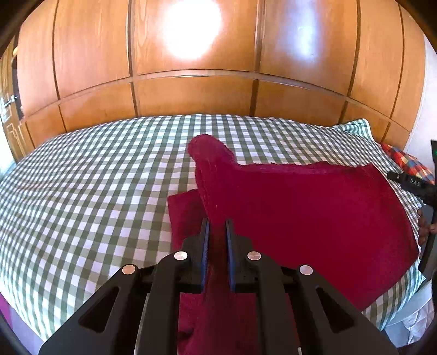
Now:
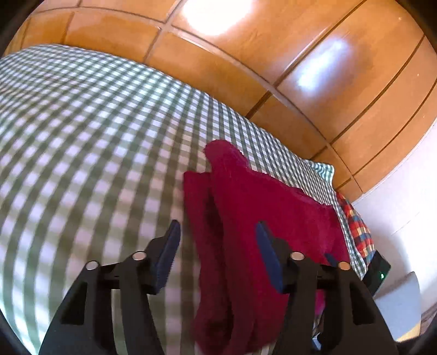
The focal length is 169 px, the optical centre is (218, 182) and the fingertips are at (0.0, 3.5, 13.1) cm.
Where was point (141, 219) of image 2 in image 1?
[135, 247]
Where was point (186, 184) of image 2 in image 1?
[171, 206]
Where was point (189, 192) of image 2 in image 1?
[173, 214]
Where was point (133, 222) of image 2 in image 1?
[129, 250]
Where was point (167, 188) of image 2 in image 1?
[157, 217]
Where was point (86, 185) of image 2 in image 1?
[98, 232]
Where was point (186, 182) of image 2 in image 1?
[170, 205]
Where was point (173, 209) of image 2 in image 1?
[162, 232]
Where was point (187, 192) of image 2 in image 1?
[171, 214]
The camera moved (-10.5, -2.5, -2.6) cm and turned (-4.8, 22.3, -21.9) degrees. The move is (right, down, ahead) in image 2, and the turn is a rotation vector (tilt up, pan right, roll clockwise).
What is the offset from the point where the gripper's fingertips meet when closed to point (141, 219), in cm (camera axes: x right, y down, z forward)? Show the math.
Same point in image 1: (135, 247)
Lens distortion: too large to triangulate
Depth by eye ≈ 15.3 cm
Right of the camera ≈ -7.8 cm
Down from the camera ≈ 3.7 cm
From the fingertips = (right, down, depth) − fingertips = (-7.8, 3.7, 15.3) − (0.0, 3.5, 13.1) = (-7.8, 0.2, 2.2) cm
Is that point where the fingertips would close? no
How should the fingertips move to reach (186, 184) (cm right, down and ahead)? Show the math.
Same point in image 1: (171, 206)
Lens distortion: small
Corrected for the turn = (171, 206) rotated by (4.8, -22.3, 21.9) degrees = (84, 158)
Disparity in x = 84 − 186 = -102 px
Pixels from centre = 84 − 218 = -134 px
Depth = (focal length × move right − pixels from centre × move ahead) / disparity = (169 × (-10.5) − (-134) × (-2.6)) / (-102) = (-1774.5 − 348.4) / (-102) = -2122.9 / (-102) = 20.8 cm
Right of the camera = (x − centre x) × depth / focal length = (186 − 218) × 20.8 / 169 = -3.9 cm
Down from the camera = (y − centre y) × depth / focal length = (184 − 182) × 20.8 / 169 = 0.2 cm
From the fingertips = (right, down, depth) − fingertips = (-3.9, 0.2, 20.8) − (0.0, 3.5, 13.1) = (-3.9, -3.3, 7.7) cm
Is that point where the fingertips would close? no
